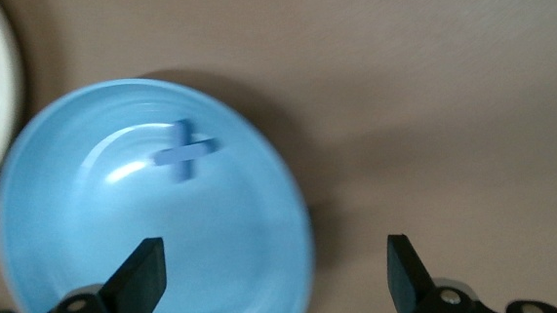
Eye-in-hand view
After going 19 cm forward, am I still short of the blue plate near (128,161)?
no
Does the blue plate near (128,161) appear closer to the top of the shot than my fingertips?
Yes.
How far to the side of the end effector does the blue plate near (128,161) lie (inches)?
Approximately 3.9 in to the left.
